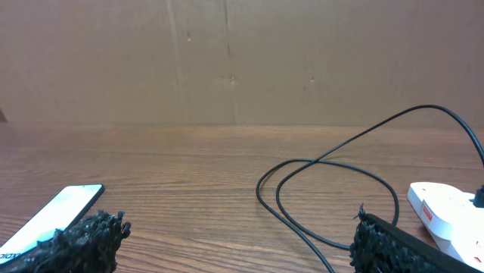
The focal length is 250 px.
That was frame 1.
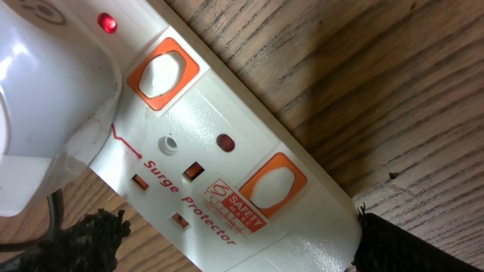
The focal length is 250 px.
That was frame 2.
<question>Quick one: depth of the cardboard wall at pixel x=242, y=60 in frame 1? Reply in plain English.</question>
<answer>In camera coordinates, the cardboard wall at pixel x=242, y=60 in frame 1 has a depth of 573 millimeters.</answer>
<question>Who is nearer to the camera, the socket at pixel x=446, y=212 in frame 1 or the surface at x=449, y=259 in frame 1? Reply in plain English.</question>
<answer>Of the socket at pixel x=446, y=212 in frame 1 and the surface at x=449, y=259 in frame 1, the lower depth value goes to the surface at x=449, y=259 in frame 1.</answer>
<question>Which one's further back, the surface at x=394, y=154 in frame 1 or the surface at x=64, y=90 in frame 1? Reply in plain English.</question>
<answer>Of the surface at x=394, y=154 in frame 1 and the surface at x=64, y=90 in frame 1, the camera is farther from the surface at x=64, y=90 in frame 1.</answer>
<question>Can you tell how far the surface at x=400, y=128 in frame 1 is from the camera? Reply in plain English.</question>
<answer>The surface at x=400, y=128 in frame 1 sits 560 millimeters from the camera.</answer>
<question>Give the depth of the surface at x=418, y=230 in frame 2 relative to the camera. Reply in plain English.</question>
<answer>Relative to the camera, the surface at x=418, y=230 in frame 2 sits at a depth of 108 millimeters.</answer>
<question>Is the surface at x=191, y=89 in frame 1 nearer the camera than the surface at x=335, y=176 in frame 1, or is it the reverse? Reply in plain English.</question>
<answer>Comparing the surface at x=191, y=89 in frame 1 with the surface at x=335, y=176 in frame 1, the nearer to the camera is the surface at x=335, y=176 in frame 1.</answer>
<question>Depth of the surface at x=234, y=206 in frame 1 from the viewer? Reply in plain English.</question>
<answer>The distance between the lens and the surface at x=234, y=206 in frame 1 is 372 millimeters.</answer>
